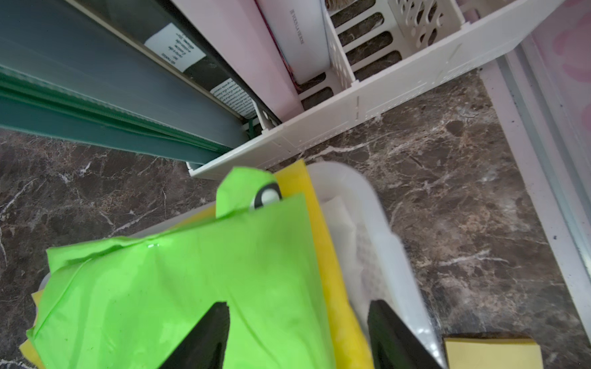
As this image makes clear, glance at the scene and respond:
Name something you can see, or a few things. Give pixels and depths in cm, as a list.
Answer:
- tall white file holder (353, 105): 20.2 cm

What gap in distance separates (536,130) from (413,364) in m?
0.280

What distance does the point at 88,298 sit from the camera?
0.198 m

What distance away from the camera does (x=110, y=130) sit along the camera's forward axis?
0.432 ft

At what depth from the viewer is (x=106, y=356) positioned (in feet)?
0.629

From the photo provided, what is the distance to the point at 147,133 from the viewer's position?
0.499 feet

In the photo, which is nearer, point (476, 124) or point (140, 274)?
point (140, 274)

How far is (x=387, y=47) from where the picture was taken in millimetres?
252

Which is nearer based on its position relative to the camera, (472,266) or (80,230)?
(472,266)

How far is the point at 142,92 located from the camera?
144 mm

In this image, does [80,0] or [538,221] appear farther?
[538,221]

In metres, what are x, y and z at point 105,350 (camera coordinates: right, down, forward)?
(-0.165, 0.134, 0.192)

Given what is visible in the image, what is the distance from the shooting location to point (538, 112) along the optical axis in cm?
22.8

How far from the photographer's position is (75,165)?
372 mm

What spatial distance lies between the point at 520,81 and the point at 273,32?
257 mm

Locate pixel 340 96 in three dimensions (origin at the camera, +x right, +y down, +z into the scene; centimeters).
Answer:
(3.6, -6.4, 17.8)

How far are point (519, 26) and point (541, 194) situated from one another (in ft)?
0.471

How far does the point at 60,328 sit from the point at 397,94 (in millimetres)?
377
